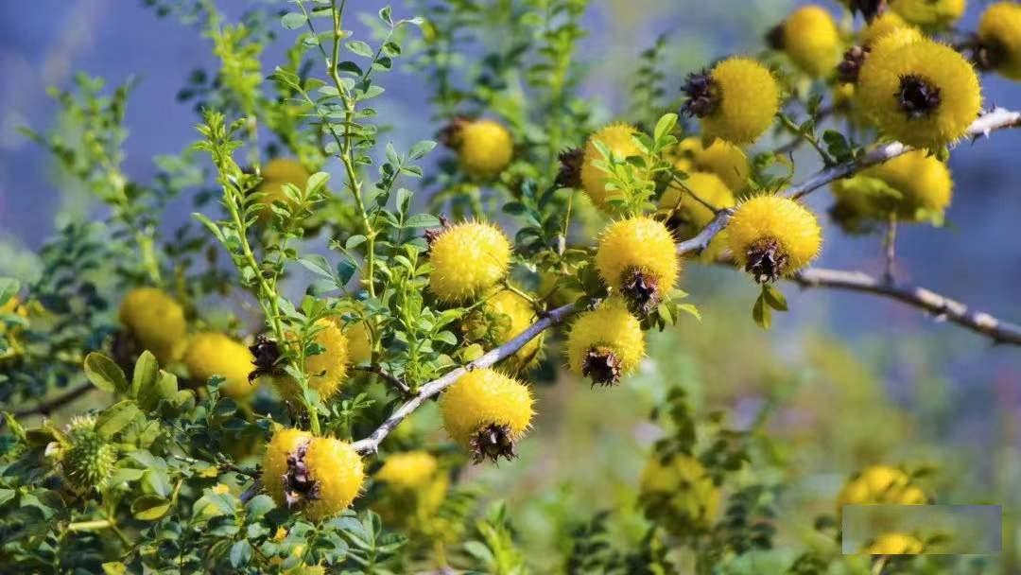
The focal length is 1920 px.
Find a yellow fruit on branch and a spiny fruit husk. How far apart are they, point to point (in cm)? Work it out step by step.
Yellow fruit on branch: pixel (919, 92), depth ≈ 64.3 cm
Spiny fruit husk: pixel (87, 456), depth ≈ 60.9 cm
Difference across the image ≈ 29.6 cm
Depth difference = 64.3 − 60.9 = 3.4 cm
Distance = √(difference across the image² + depth difference²) = √(29.6² + 3.4²) = 29.8 cm
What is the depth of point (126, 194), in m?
0.835
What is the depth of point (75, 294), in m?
0.807
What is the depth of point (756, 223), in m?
0.620
